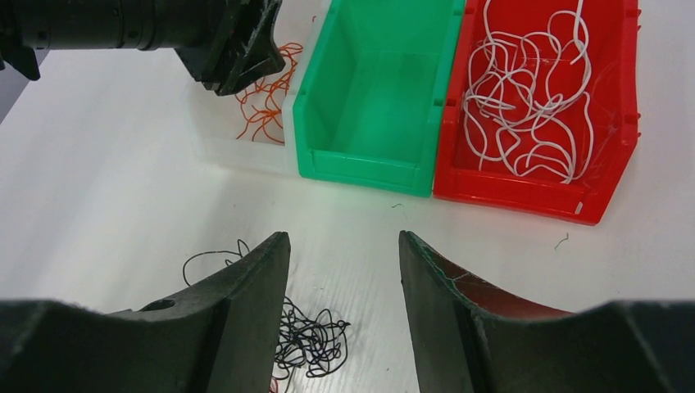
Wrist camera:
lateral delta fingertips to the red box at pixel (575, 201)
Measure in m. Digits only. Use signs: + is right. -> 0.166
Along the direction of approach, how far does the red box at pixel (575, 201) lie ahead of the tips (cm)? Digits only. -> 7.6
